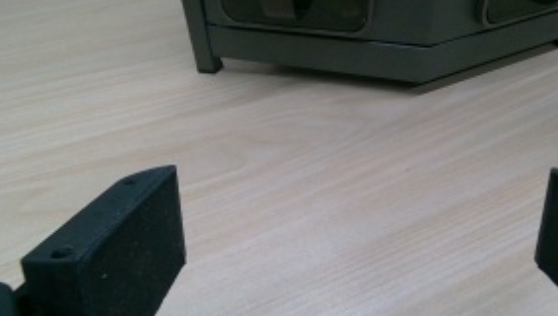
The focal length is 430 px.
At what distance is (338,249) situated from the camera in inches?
6.33

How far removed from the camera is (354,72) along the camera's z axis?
24.2 centimetres

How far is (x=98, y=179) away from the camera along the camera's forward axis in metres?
0.207

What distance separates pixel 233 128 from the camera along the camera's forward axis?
23.3cm

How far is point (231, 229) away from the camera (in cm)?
17.4

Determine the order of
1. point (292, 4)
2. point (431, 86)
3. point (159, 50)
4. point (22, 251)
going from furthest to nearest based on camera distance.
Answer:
point (159, 50) > point (431, 86) > point (292, 4) > point (22, 251)

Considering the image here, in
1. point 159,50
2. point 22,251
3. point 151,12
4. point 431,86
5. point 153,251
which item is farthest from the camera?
point 151,12

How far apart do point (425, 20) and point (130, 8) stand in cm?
29.1

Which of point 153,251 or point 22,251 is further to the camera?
point 22,251

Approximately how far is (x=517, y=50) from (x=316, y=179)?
160mm

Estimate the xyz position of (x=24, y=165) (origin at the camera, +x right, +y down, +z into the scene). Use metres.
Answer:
(-0.123, 0.004, 0.222)

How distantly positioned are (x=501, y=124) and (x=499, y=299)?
0.110 meters

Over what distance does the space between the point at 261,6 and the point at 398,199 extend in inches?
5.06

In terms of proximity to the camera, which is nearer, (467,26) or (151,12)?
(467,26)

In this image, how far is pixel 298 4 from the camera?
0.211 m

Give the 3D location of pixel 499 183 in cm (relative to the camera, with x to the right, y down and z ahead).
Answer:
(9.7, 1.1, 18.0)

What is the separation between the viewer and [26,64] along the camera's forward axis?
31.9cm

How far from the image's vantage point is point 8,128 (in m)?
0.252

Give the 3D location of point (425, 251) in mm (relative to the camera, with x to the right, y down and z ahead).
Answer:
(55, 35, 155)

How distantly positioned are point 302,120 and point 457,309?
0.129m

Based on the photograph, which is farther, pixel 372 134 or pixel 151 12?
pixel 151 12

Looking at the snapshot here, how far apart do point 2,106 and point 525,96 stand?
12.03 inches

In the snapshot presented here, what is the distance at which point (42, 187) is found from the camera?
0.677ft
